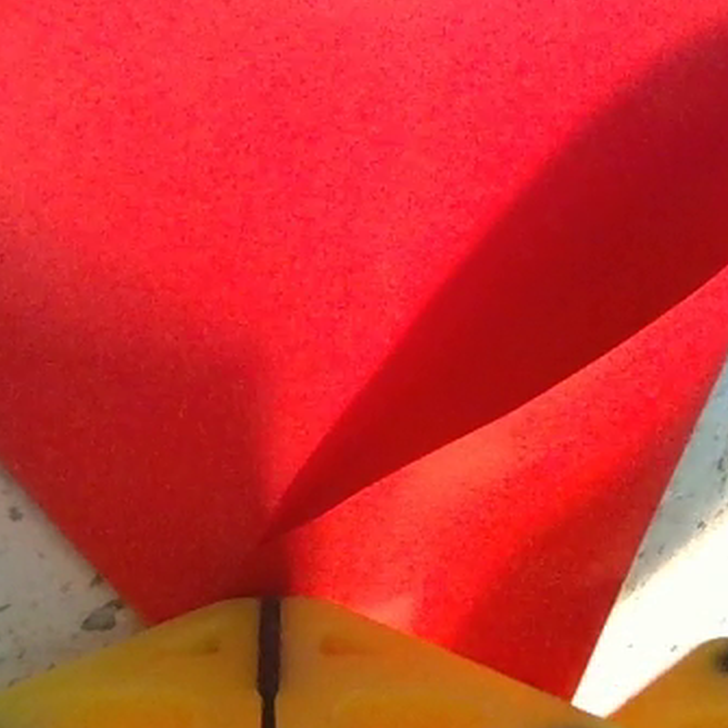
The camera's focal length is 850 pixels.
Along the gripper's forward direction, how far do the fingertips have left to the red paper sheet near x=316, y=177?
8 millimetres
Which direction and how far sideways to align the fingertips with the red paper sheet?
4 millimetres to the right
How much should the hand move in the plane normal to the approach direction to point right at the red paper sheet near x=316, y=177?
4 millimetres to the right, 50 millimetres up
